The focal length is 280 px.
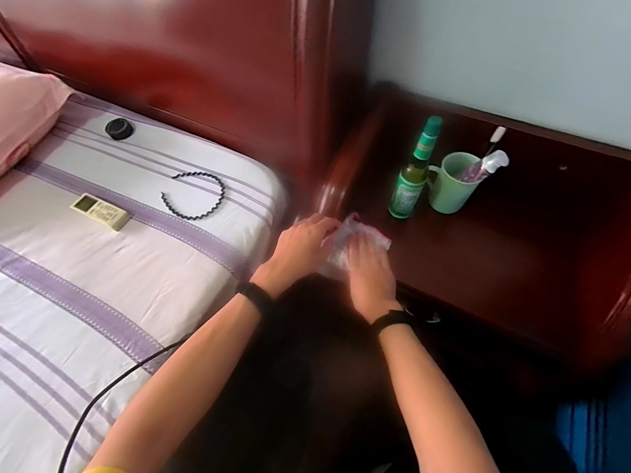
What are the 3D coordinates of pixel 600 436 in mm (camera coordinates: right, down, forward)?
(493, 347, 488)

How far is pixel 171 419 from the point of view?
308 millimetres

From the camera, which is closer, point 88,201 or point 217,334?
point 217,334

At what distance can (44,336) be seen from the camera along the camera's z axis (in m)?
0.50

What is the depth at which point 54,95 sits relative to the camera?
68.6cm

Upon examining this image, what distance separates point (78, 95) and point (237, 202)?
1.740ft

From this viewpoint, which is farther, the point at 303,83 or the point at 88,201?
the point at 88,201

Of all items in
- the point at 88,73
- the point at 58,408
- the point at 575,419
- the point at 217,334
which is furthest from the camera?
the point at 88,73

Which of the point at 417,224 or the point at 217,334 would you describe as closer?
the point at 217,334

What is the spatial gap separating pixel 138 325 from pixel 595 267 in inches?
32.24

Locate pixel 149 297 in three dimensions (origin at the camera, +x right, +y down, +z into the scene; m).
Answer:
(-0.305, 0.111, 0.517)

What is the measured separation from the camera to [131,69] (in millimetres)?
981

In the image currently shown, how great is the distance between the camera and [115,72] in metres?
0.96

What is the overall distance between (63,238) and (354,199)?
0.63 meters

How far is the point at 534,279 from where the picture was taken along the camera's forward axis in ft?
2.23

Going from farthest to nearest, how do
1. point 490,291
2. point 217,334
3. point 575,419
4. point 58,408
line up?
point 490,291, point 575,419, point 58,408, point 217,334

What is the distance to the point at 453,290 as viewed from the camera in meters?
0.79

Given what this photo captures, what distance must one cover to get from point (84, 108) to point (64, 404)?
73.1 cm

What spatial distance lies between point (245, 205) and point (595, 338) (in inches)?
26.13

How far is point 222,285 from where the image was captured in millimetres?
533

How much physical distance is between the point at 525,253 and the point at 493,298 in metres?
0.14

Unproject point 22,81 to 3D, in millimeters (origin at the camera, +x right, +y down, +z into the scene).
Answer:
(-668, -353, 642)

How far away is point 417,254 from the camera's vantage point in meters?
0.84
